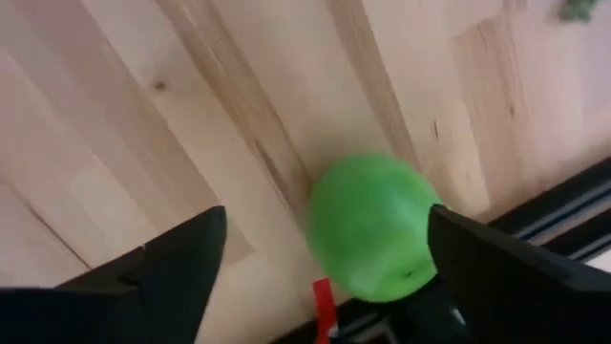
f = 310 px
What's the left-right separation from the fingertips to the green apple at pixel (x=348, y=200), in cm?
My estimate is 1.4 centimetres to the right.

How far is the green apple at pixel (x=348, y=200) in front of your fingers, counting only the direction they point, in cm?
Close to 5.5 centimetres.

